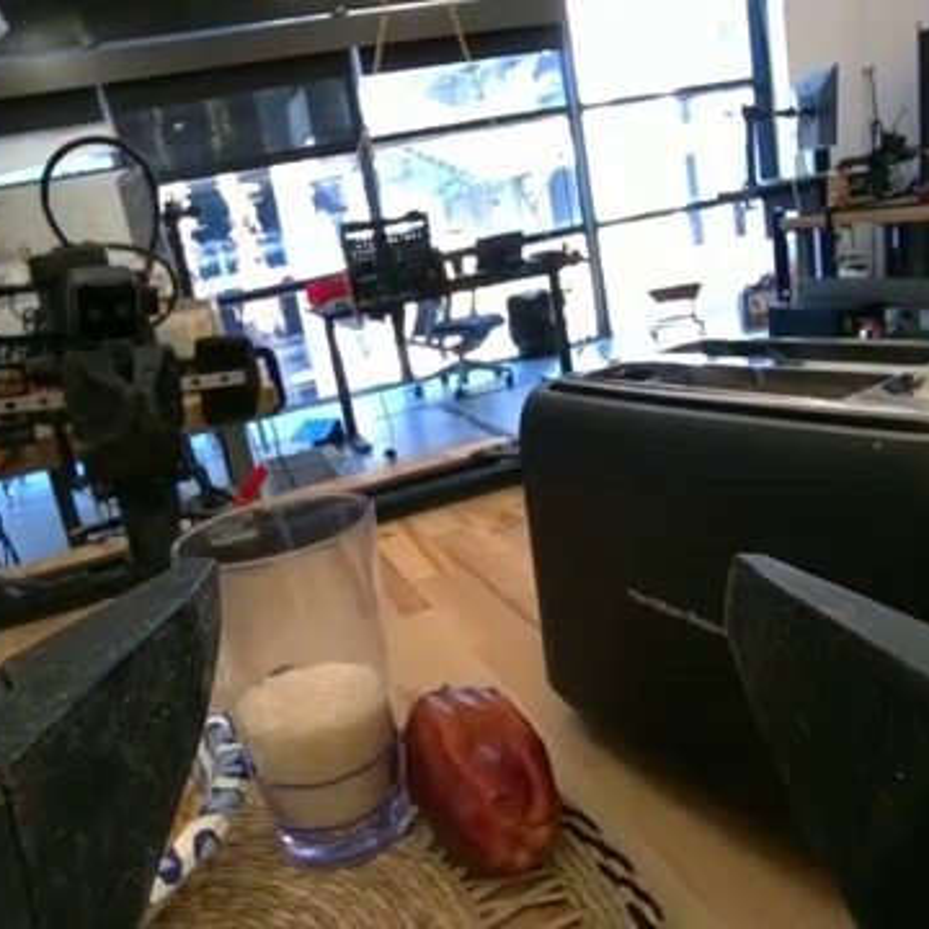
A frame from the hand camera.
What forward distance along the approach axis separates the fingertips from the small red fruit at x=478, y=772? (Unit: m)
Approx. 0.164 m.
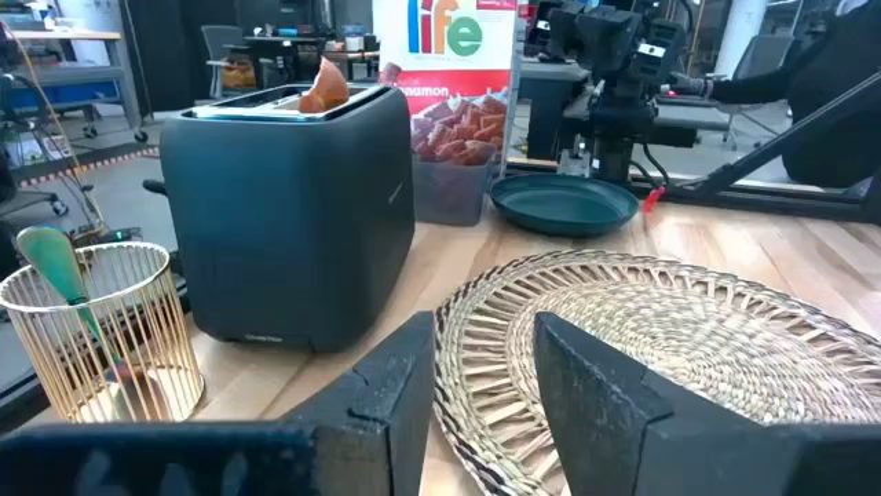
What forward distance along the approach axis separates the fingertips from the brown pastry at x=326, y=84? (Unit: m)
Approx. 0.253 m.
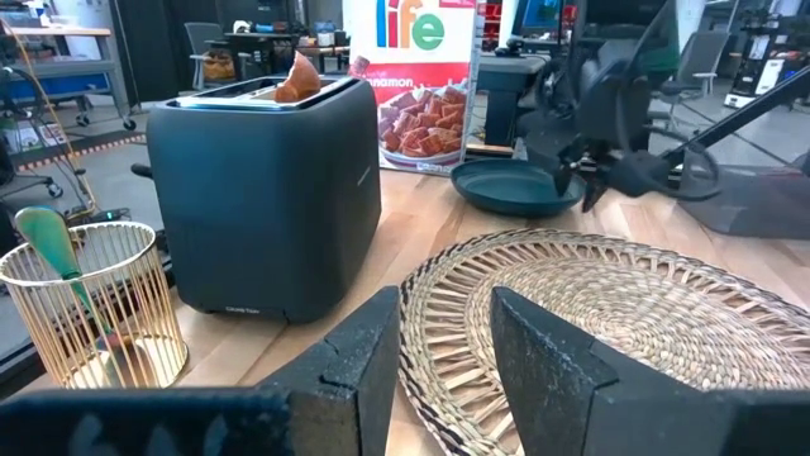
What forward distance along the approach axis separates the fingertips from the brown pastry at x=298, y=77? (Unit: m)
Approx. 0.248 m.
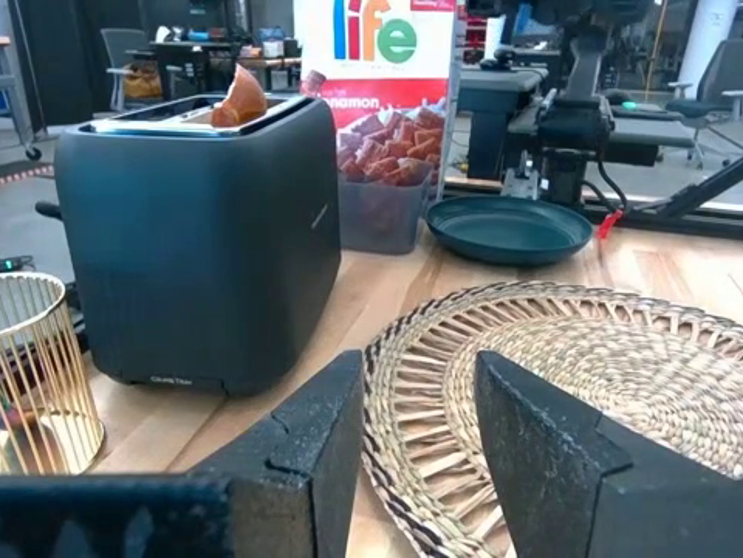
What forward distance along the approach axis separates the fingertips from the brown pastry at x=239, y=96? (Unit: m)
Approx. 0.248 m.
